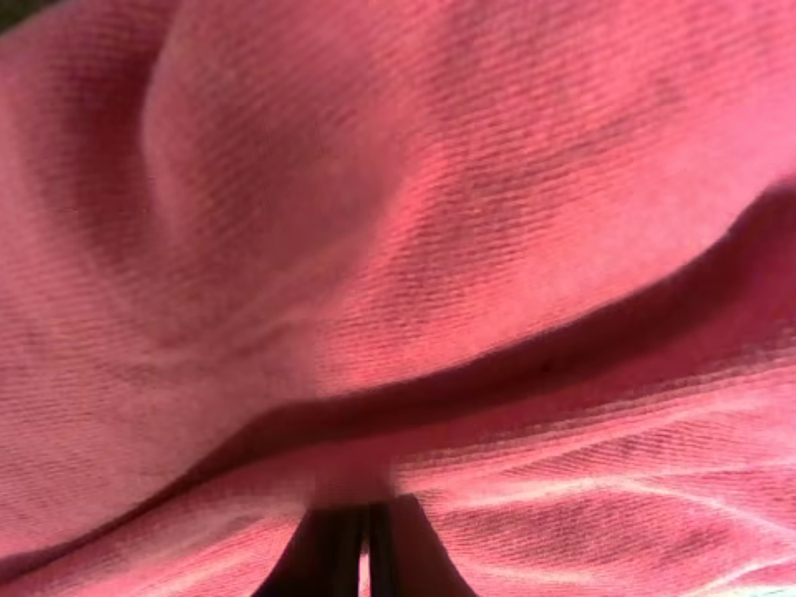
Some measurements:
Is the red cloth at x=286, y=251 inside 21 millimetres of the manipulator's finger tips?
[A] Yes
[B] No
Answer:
[B]
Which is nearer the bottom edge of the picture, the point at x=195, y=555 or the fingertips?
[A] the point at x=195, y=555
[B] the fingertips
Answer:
[A]
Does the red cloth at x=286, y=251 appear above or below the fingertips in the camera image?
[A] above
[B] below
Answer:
[A]
